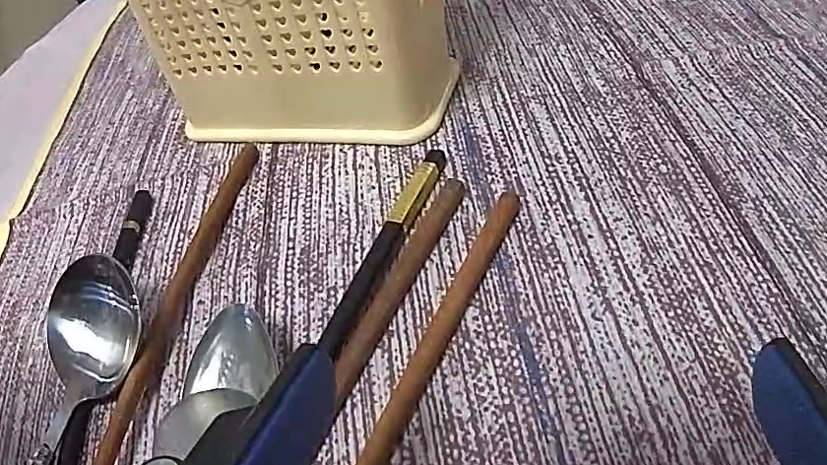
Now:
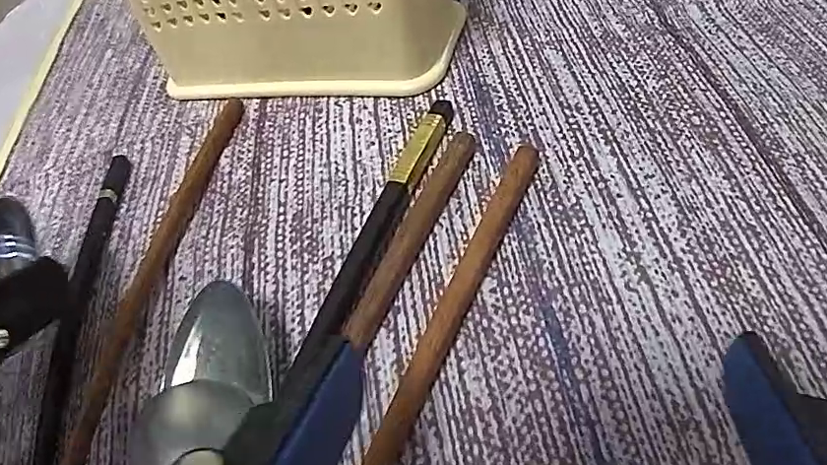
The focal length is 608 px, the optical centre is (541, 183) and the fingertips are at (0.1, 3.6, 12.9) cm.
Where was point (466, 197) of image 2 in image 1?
[455, 236]
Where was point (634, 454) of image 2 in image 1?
[593, 460]
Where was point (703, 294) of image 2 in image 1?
[660, 323]
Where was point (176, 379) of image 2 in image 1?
[195, 389]
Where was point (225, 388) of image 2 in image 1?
[241, 396]
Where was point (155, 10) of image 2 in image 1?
[176, 59]
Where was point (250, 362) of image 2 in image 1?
[262, 375]
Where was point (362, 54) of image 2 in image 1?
[365, 106]
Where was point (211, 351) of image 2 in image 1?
[227, 365]
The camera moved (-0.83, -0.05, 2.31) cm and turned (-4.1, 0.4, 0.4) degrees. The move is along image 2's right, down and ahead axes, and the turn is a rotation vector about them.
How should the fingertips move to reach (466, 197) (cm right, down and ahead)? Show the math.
Match in image 1: (455, 236)
Lens distortion: too large to triangulate
Estimated depth ~ 18.3 cm
Right of the camera = (x - centre x) * depth / focal length = (466 - 541) * 18.3 / 608 = -2.3 cm
Down from the camera = (y - centre y) * depth / focal length = (197 - 183) * 18.3 / 608 = 0.4 cm
From the fingertips = (right, down, depth) - fingertips = (-2.3, 0.4, 18.3) - (0.1, 3.6, 12.9) = (-2.4, -3.2, 5.4) cm
If I closed now, would that point be between the fingertips? no
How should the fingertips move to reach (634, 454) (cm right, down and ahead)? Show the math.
Match in image 1: (593, 460)
Lens distortion: large, but it mostly cancels out here
Corrected for the turn = (593, 460) rotated by (4.1, -0.4, -0.4) degrees = (589, 409)
Parallax in x = 589 - 634 = -45 px
Pixels from centre = 589 - 541 = 48 px
Depth = (focal length * move right - pixels from centre * move ahead) / parallax = (608 * (-0.83) - 48 * 2.31) / (-45) = (-504.64 - 110.88) / (-45) = -615.52 / (-45) = 13.7 cm
Right of the camera ~ 2.3 cm
Down from the camera ~ 6.6 cm
From the fingertips = (right, down, depth) - fingertips = (2.3, 6.6, 13.7) - (0.1, 3.6, 12.9) = (2.2, 3.0, 0.8) cm
If I closed now, would that point be between the fingertips? no
